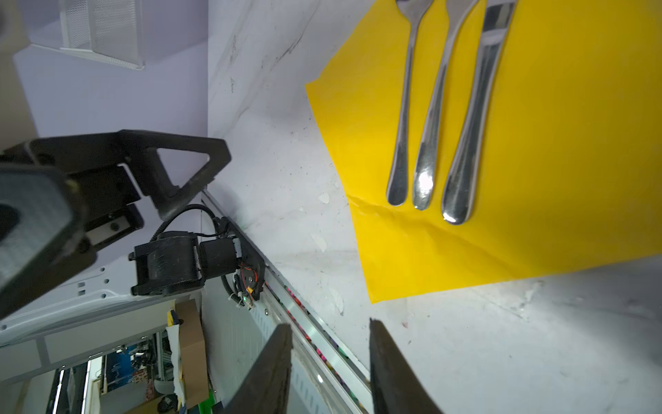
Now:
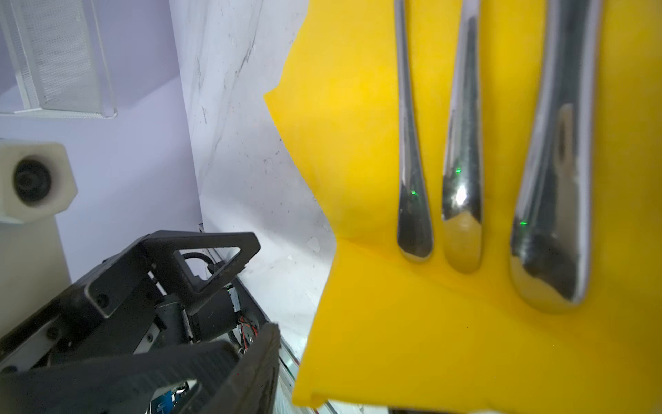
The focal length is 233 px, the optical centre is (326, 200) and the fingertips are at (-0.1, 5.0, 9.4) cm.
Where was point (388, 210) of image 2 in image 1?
[383, 179]
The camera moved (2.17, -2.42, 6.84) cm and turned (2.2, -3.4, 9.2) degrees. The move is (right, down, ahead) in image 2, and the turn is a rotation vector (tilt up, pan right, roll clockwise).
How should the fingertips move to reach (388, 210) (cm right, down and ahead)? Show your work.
Same point in image 1: (383, 179)
Lens distortion: small, but non-square pixels can throw off triangulation
Depth ~ 11.1 cm
Right of the camera = (x - centre x) * depth / focal length = (388 - 326) * 11.1 / 233 = 3.0 cm
Down from the camera = (y - centre y) * depth / focal length = (210 - 200) * 11.1 / 233 = 0.5 cm
Offset = (right, down, depth) - fingertips = (3.0, 0.5, 11.1) - (-0.1, 5.0, 9.4) = (3.1, -4.5, 1.7) cm
Between the fingers? no
